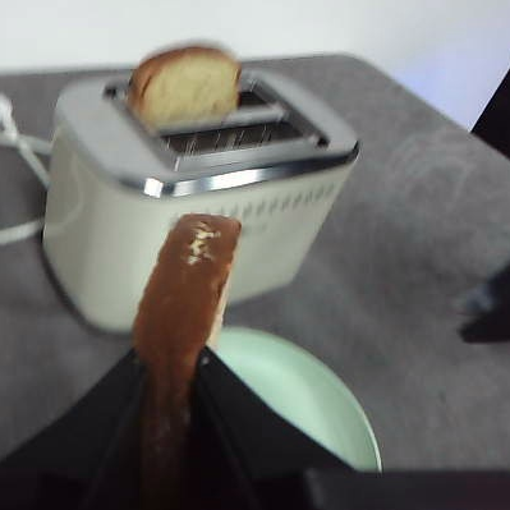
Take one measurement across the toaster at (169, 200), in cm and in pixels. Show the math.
Physical span ≈ 25.6 cm
Edges: (46, 207), (339, 191)
Span in pixels = √((339 − 46)² + (207 − 191)²) = 293 px
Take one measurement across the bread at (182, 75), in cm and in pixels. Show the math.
Physical span ≈ 6.0 cm
Edges: (179, 49), (189, 121)
Span in pixels = √((189 − 179)² + (121 − 49)²) = 73 px
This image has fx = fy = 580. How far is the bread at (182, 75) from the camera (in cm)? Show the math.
Depth = focal length × physical span ÷ span in pixels = 580 × 6.0 ÷ 73 = 47.7 cm
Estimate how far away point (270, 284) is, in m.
0.567
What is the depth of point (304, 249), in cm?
55.4
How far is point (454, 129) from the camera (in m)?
1.001
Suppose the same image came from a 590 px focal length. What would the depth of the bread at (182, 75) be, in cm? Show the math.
Depth = focal length × physical span ÷ span in pixels = 590 × 6.0 ÷ 73 = 48.5 cm
